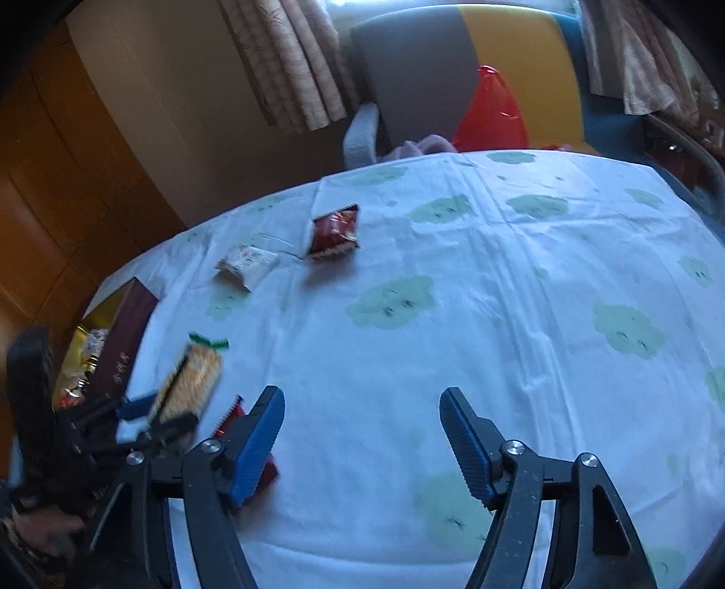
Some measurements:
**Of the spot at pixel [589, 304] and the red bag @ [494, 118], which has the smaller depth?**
The spot at pixel [589, 304].

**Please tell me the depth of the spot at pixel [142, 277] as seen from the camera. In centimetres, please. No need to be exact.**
About 43 centimetres from the camera.

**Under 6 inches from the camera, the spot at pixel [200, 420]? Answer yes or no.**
No.

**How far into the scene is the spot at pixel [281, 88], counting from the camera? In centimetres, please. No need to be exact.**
It's about 72 centimetres away.

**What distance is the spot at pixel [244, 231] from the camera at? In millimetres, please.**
About 362 millimetres from the camera.

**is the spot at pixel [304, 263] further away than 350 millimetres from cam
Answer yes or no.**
No.

